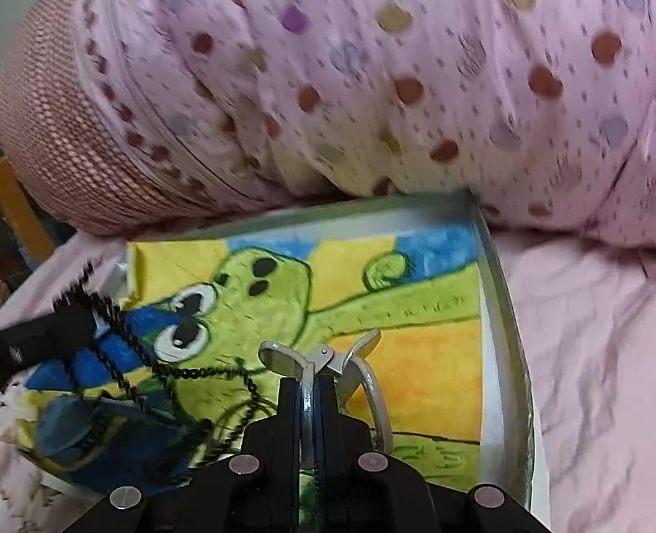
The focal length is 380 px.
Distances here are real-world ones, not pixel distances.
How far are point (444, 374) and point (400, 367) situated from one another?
27mm

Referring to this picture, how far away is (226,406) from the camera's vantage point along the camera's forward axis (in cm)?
23.2

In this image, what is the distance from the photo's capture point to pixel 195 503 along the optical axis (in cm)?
6.0

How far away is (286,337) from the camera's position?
0.266m

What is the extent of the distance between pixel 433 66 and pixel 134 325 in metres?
0.327

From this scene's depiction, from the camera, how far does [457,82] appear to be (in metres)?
0.186

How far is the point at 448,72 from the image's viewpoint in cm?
18.4

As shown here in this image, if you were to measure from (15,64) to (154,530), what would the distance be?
51.5cm

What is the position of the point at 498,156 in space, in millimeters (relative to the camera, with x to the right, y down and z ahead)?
(104, -67, 208)

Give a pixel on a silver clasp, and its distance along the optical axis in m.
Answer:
[327, 359], 0.135 m

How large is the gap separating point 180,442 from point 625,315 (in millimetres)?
306

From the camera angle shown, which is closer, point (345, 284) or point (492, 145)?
point (492, 145)

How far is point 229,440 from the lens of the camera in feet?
0.691

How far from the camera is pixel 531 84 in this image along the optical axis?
165mm

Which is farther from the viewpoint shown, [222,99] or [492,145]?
[222,99]

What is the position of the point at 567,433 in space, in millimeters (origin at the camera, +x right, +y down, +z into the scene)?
(130, 85, 159)

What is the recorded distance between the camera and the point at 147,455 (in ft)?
0.698

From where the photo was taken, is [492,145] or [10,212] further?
[10,212]
